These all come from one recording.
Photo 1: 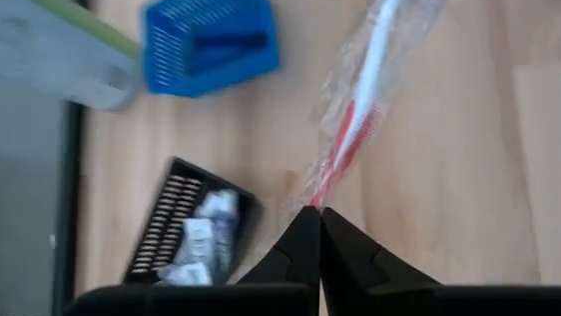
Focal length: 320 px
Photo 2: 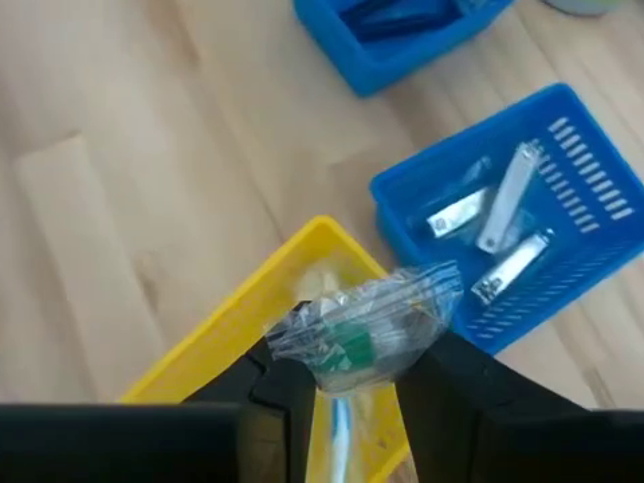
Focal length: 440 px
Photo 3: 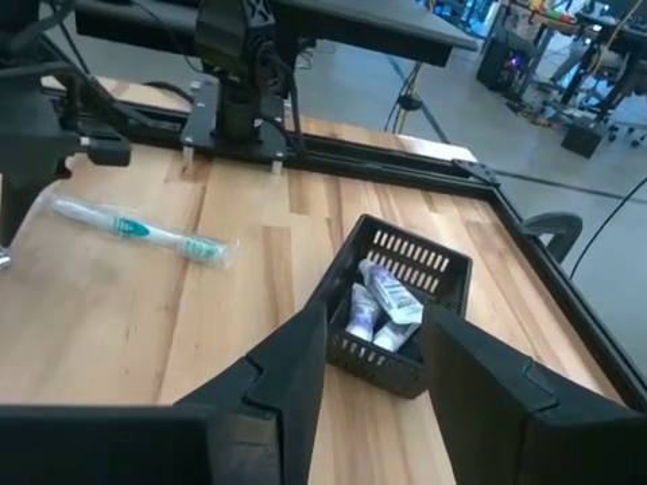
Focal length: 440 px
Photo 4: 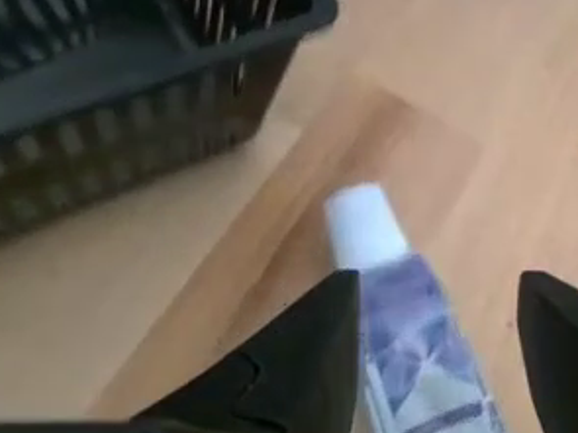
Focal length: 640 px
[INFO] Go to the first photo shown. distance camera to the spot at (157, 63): 0.379m.
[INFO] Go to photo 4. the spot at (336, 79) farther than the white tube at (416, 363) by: 0.056m.
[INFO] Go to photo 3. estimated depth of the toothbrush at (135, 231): 0.401m.
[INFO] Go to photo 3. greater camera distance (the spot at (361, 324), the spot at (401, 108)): The spot at (401, 108).
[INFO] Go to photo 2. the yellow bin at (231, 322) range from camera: 0.236m.
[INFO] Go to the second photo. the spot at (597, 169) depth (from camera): 0.277m.
